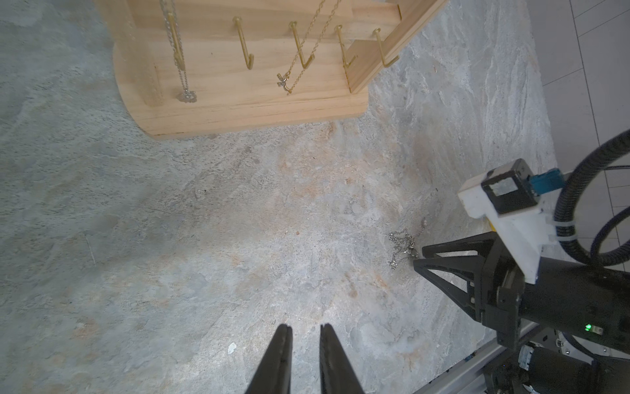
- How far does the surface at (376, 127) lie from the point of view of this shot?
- 283 mm.
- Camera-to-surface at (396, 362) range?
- Around 264 mm.
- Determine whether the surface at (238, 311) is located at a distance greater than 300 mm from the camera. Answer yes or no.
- no
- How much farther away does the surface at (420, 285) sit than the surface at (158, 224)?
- The surface at (420, 285) is farther by 103 mm.
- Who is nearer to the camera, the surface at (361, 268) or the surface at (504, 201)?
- Should be the surface at (504, 201).
